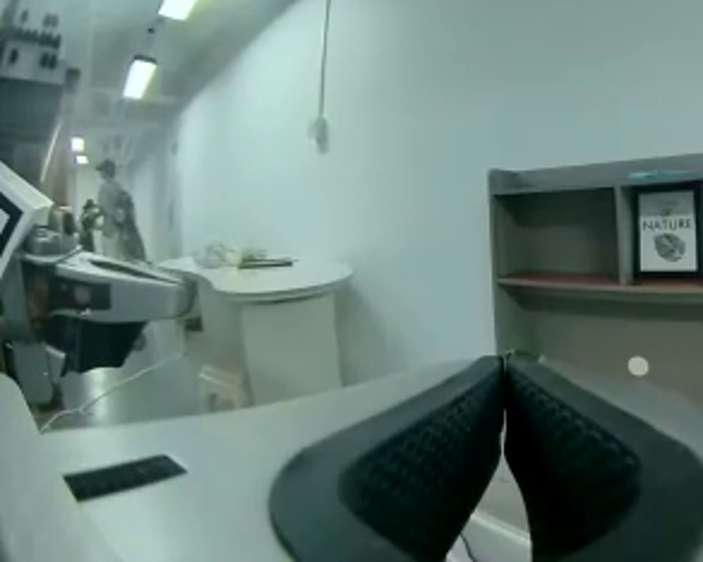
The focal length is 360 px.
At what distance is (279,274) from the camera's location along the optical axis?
1.328m

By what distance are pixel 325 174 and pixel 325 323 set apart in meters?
0.736

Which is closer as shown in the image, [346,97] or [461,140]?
[461,140]

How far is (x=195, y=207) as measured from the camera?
11.796 feet

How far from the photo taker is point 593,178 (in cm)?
66.5

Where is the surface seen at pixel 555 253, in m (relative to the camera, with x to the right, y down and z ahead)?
(0.496, -0.049, 0.810)

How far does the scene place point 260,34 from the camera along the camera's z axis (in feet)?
7.382

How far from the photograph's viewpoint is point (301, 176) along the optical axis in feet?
6.014

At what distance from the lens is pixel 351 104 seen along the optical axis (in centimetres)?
144.5

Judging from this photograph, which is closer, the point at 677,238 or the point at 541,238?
the point at 677,238

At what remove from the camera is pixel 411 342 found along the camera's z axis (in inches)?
52.48

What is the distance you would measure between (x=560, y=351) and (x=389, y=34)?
127.2cm

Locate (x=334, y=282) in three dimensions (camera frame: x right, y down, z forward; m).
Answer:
(-0.049, 0.004, 1.143)

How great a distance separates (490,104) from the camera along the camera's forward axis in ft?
2.942

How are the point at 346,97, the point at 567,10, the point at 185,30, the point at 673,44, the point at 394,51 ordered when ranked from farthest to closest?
the point at 185,30
the point at 346,97
the point at 394,51
the point at 567,10
the point at 673,44

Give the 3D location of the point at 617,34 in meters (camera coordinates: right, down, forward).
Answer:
(0.592, -0.571, 0.553)

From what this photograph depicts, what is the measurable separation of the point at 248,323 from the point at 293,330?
5.38 inches

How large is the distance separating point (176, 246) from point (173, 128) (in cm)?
140.0

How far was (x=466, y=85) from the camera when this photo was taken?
0.954m

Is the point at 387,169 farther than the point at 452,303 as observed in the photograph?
Yes

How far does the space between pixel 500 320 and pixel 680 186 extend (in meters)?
0.543

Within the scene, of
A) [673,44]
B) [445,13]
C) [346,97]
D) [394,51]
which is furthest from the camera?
[346,97]

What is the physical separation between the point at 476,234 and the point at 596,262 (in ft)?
1.238
